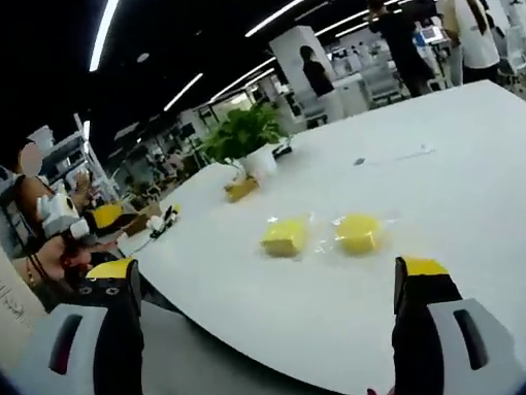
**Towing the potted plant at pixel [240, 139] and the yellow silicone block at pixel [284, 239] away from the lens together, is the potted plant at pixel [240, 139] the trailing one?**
No.

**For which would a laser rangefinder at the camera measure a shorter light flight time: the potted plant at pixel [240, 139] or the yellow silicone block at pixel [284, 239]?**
The yellow silicone block.

